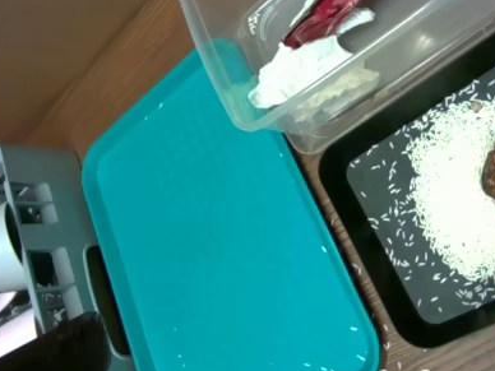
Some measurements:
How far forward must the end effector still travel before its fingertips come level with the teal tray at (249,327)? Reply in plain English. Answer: The fingertips would come level with the teal tray at (249,327) after a forward move of 262 mm.
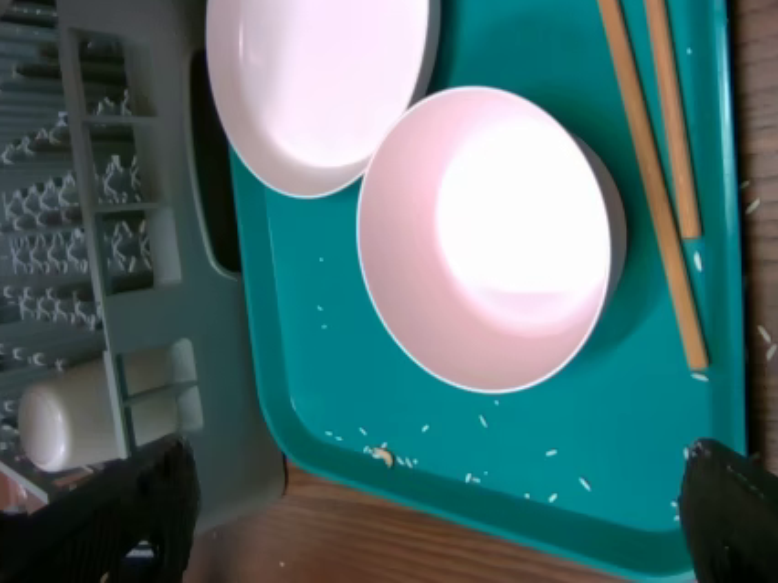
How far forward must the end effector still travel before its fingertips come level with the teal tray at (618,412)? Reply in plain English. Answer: The fingertips would come level with the teal tray at (618,412) after a forward move of 128 mm.
